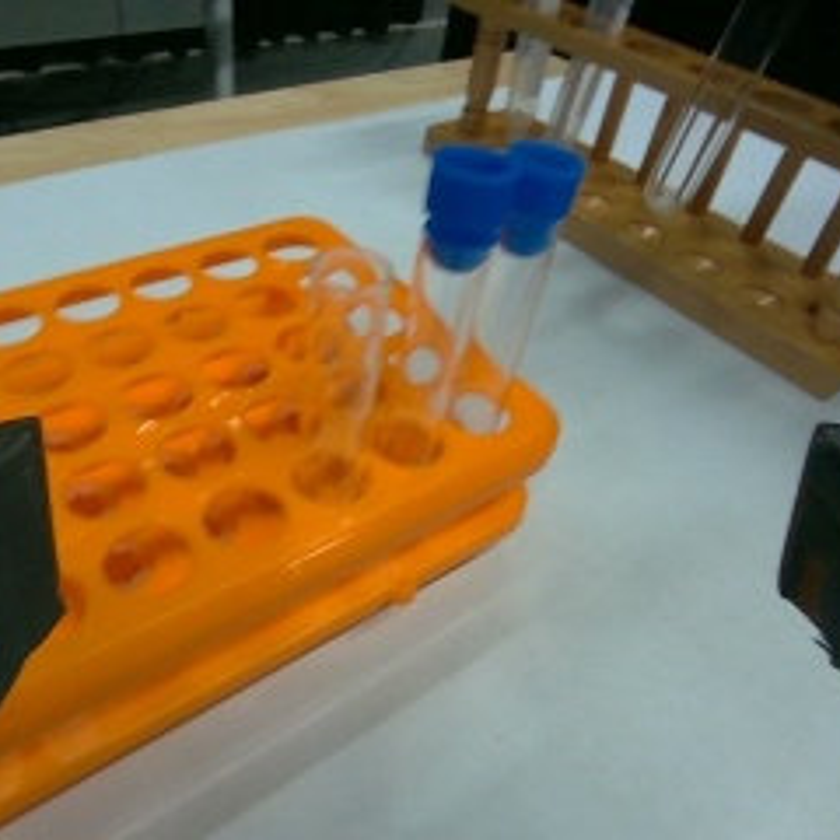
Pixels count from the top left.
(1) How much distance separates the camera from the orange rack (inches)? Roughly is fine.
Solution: 6 in
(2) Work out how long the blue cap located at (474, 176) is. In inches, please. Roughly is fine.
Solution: 1 in
